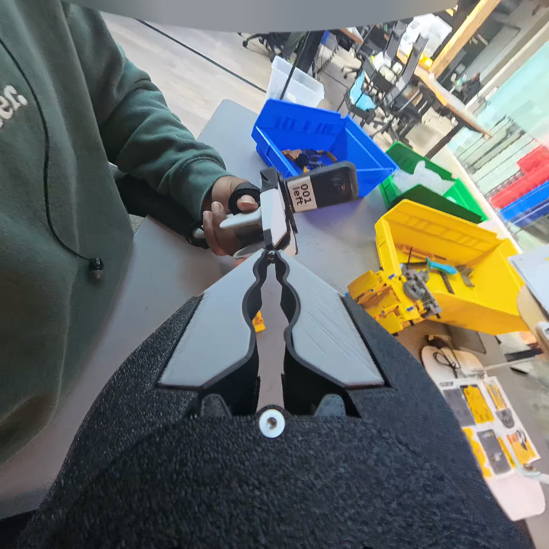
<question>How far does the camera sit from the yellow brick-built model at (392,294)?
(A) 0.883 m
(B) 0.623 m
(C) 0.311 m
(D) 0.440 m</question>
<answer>C</answer>
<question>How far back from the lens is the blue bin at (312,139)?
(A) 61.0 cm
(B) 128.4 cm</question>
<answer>A</answer>
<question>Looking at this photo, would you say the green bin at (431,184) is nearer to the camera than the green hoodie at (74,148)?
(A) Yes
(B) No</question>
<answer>B</answer>
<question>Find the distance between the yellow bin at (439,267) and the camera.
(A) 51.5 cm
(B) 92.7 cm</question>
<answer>A</answer>
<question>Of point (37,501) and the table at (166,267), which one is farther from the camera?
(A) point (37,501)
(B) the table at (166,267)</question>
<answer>B</answer>
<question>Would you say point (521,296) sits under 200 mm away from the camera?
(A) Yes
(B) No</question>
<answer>B</answer>
